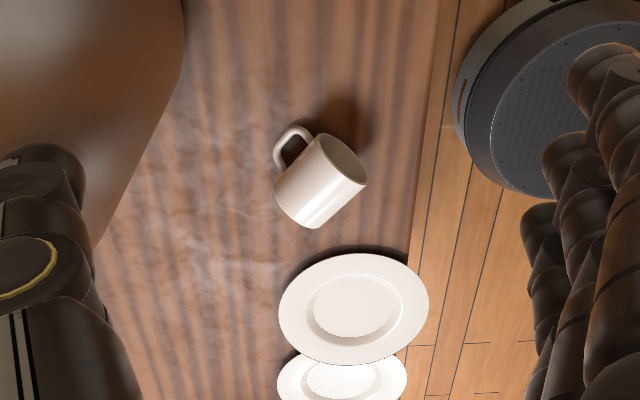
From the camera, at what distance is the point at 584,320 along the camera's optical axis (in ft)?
0.297

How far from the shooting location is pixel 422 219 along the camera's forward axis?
5.923 feet

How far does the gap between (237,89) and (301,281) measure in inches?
12.90

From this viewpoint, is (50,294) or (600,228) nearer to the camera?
(50,294)

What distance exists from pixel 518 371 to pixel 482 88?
5.917 feet

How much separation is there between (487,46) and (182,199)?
1.020m

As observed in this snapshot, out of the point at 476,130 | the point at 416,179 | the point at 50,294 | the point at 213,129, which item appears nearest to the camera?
the point at 50,294

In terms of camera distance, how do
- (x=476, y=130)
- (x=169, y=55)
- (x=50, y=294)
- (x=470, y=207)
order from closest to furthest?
(x=50, y=294), (x=169, y=55), (x=476, y=130), (x=470, y=207)

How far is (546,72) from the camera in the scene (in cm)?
116.8

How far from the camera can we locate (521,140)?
1.279 metres

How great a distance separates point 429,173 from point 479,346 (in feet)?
3.637

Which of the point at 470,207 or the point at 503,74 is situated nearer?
the point at 503,74

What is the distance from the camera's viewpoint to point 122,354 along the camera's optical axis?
89 millimetres

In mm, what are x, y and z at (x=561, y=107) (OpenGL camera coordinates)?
(659, 252, -1226)

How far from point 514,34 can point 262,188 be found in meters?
0.922

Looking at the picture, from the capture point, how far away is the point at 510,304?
2.113 meters

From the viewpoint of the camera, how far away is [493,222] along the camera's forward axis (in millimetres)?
1829

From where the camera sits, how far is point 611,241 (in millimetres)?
73

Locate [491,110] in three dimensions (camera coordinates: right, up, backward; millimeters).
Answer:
(472, 247, -1237)

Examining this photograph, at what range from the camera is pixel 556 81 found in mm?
1182

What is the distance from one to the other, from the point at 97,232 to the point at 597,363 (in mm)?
281

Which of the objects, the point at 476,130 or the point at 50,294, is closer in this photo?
the point at 50,294

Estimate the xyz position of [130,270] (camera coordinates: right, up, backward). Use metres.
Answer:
(-0.306, -0.114, -0.726)
